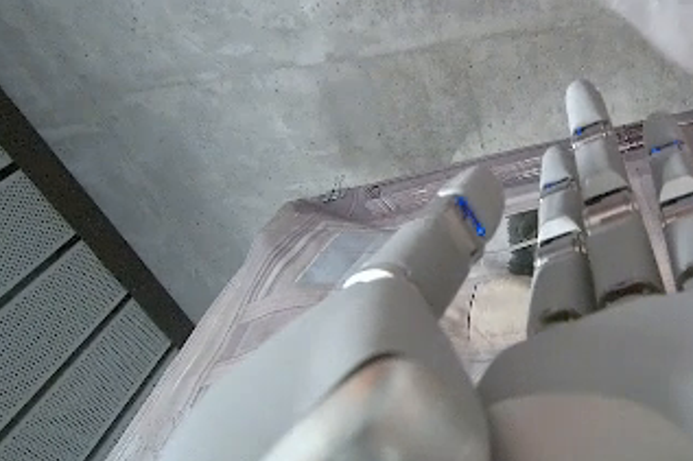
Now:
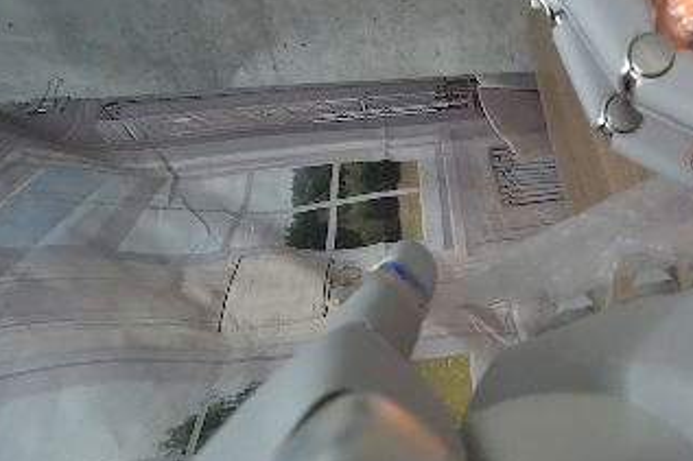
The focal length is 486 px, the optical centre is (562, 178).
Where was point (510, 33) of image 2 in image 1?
[678, 78]
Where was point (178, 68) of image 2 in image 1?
[414, 158]
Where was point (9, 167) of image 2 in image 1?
[319, 233]
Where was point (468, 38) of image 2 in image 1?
[641, 89]
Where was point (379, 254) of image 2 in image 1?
hidden
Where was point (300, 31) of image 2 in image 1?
[501, 111]
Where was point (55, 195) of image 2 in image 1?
[347, 248]
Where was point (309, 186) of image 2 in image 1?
[521, 227]
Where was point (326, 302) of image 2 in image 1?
hidden
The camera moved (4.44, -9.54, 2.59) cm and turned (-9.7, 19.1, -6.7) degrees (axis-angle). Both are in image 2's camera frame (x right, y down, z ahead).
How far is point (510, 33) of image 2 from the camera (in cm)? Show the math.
Match in image 1: (678, 78)
Lens distortion: small, but non-square pixels can throw off triangulation
Depth by eye: about 104.6 cm
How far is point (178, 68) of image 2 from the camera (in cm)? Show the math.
Match in image 1: (414, 158)
Lens distortion: small, but non-square pixels can throw off triangulation
Depth by eye: about 95.6 cm
